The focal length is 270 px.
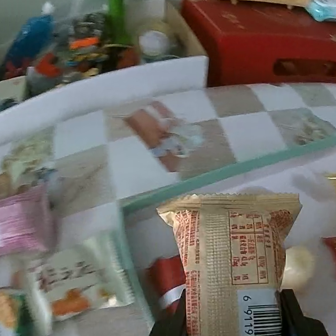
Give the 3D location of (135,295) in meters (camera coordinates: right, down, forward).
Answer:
(-0.029, 0.098, 0.196)

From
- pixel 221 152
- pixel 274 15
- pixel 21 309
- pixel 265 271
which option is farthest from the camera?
pixel 274 15

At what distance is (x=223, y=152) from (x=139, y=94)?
0.143 metres

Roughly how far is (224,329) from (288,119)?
278mm

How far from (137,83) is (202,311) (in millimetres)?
302

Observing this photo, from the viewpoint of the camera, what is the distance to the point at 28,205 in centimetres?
21.8

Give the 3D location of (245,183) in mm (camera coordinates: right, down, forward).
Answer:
(72, 13, 246)

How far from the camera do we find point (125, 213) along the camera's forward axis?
215 millimetres

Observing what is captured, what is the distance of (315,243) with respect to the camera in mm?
205

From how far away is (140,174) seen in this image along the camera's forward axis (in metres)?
0.264

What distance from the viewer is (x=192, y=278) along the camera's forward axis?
9.1cm

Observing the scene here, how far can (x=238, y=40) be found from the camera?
0.374 meters

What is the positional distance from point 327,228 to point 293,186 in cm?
5.3

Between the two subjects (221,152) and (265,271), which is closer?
(265,271)

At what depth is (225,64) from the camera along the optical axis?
38.8 cm

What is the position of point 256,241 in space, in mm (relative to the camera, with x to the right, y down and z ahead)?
(33, 27, 94)

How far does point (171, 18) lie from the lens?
0.496 m

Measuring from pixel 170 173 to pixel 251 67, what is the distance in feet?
0.810

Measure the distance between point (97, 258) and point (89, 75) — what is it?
0.326 metres

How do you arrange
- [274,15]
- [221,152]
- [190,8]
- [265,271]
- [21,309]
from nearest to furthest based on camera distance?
[265,271]
[21,309]
[221,152]
[274,15]
[190,8]

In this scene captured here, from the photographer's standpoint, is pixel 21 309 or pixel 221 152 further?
pixel 221 152

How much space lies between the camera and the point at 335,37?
40.4cm

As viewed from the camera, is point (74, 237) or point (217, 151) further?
point (217, 151)
